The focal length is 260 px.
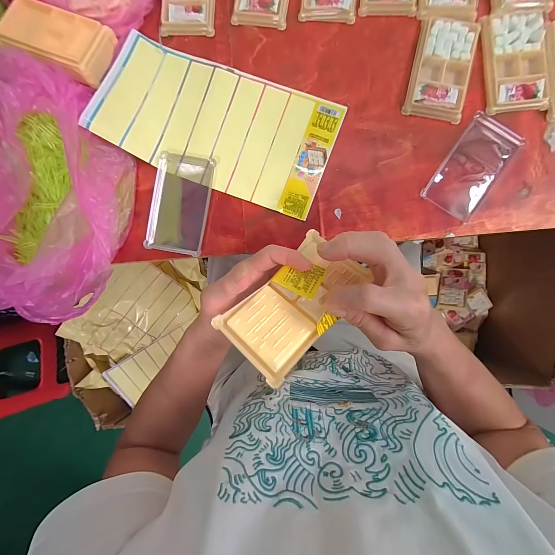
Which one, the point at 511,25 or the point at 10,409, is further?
the point at 10,409

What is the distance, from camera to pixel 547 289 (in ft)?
2.00

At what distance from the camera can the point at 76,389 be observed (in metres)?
0.80

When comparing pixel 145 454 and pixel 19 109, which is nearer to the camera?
pixel 145 454

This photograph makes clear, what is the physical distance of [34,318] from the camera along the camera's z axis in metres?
0.38

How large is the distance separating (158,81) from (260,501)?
521 millimetres

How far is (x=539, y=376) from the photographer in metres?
0.62

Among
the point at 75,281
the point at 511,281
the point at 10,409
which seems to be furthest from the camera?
the point at 10,409

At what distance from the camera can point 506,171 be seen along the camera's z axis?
1.203 ft

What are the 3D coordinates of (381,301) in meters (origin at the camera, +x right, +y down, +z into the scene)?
(0.072, 0.017, 0.182)

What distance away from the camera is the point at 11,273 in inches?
12.84

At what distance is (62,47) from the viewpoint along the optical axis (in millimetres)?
362

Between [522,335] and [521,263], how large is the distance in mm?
182

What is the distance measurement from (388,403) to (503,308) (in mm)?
710

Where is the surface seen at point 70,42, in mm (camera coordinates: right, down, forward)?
(-287, -325, 365)

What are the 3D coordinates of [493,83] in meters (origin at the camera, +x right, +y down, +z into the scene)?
(0.298, -0.268, 0.364)

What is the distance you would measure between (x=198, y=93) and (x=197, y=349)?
372 millimetres

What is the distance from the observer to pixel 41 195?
38.4 cm

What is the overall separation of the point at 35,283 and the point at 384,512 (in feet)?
1.36

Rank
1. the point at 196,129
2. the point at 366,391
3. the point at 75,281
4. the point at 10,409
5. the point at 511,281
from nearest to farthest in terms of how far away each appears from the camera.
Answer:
the point at 366,391 → the point at 75,281 → the point at 196,129 → the point at 511,281 → the point at 10,409

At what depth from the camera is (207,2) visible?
0.39 metres

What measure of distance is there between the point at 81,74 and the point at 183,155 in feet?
0.55

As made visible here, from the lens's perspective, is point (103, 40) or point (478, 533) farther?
point (103, 40)
